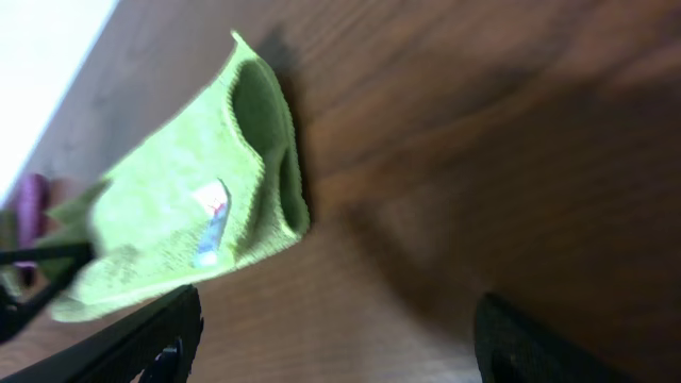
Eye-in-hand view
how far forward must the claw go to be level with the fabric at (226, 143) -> It's 3.0 in.
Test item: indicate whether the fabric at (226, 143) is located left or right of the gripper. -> The fabric at (226, 143)? left.
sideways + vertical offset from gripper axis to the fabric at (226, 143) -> Move 2.0 in left and 1.0 in up.
